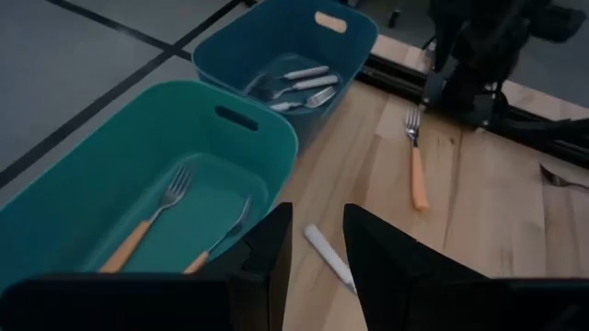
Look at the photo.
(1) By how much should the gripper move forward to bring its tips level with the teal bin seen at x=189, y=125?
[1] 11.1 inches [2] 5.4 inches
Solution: 1
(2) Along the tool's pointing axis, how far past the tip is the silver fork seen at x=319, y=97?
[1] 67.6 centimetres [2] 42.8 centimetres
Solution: 2
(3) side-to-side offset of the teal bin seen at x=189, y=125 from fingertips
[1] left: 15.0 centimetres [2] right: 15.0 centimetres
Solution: 1
